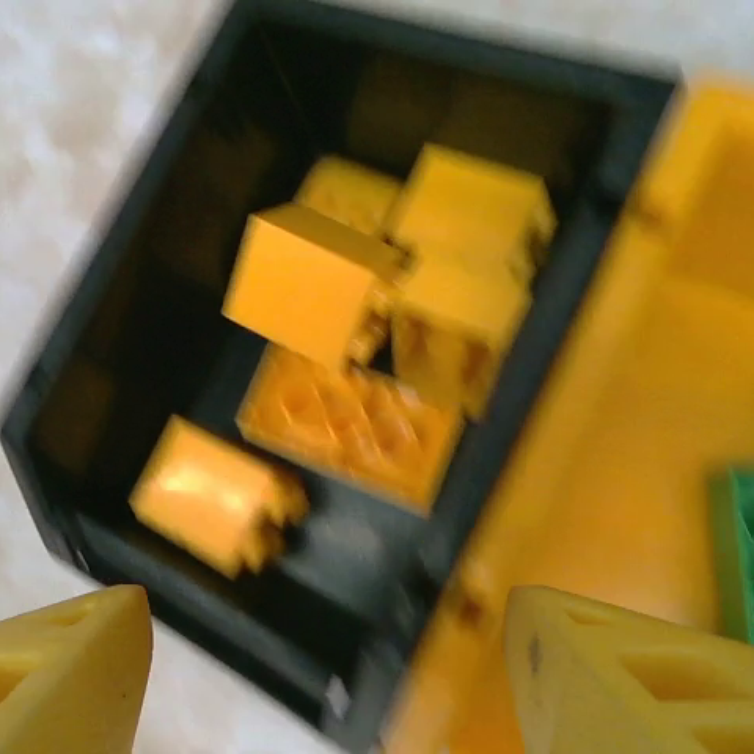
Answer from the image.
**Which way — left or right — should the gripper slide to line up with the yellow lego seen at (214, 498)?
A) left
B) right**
A

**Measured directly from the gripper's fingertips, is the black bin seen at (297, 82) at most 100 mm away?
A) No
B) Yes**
A

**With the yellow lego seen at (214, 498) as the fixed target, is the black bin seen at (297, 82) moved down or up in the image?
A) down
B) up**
A

